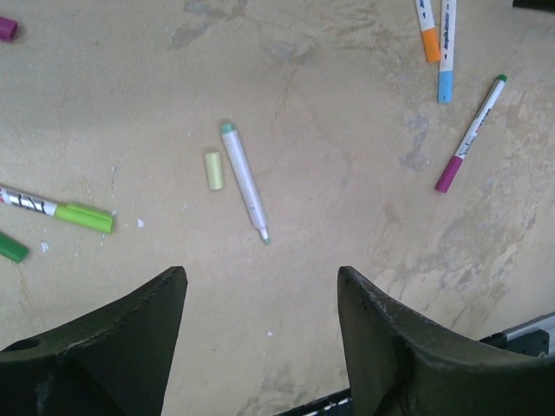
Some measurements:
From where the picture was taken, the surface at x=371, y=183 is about 14.6 inches away.
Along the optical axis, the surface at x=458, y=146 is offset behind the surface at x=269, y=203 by 2.3 inches.
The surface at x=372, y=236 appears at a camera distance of 15.1 inches.
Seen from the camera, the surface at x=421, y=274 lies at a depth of 16.5 inches.
